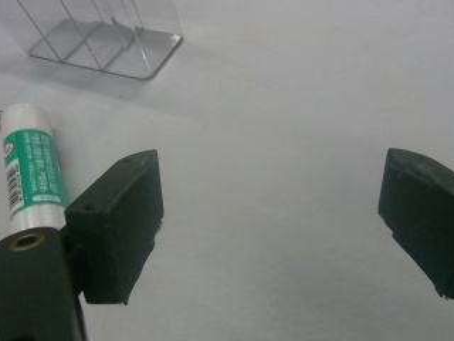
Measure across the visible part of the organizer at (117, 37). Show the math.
Physical size ≈ 13.2 cm
Edge pixels: (16, 39), (182, 39)
Size in pixels = 182 − 16 = 166 px
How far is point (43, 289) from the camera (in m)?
0.05
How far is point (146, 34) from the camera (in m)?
0.21
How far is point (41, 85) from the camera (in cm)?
23.7
